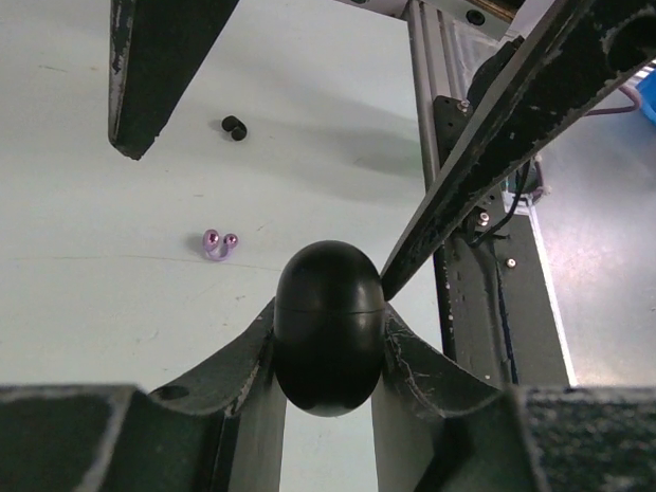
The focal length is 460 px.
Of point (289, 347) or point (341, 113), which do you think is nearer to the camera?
point (289, 347)

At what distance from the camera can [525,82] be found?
0.287ft

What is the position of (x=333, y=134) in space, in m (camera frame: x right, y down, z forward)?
(0.007, -0.122, 0.501)

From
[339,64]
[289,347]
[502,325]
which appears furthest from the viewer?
[339,64]

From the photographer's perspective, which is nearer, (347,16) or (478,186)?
(478,186)

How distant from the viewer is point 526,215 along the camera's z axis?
515 mm

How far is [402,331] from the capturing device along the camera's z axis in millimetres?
108

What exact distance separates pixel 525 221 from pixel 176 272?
0.375 metres

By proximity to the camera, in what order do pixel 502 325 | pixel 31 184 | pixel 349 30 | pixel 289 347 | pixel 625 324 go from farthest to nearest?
pixel 349 30
pixel 625 324
pixel 502 325
pixel 31 184
pixel 289 347

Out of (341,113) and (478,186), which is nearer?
(478,186)

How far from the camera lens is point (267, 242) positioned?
412 mm

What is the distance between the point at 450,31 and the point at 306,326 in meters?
0.687

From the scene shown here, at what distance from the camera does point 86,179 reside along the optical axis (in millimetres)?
394

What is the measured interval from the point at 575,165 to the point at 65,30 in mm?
618

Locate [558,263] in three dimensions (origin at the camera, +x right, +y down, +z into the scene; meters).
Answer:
(0.254, 0.020, 0.494)

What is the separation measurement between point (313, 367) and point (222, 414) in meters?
0.034

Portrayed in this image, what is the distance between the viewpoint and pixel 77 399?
0.116ft

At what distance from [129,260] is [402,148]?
1.026ft

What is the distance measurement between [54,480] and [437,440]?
0.034 m

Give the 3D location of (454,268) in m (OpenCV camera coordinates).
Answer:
(0.127, 0.022, 0.453)

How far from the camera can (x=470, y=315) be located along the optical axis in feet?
1.410

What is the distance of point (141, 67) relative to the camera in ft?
0.382

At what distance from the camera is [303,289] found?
0.098 metres
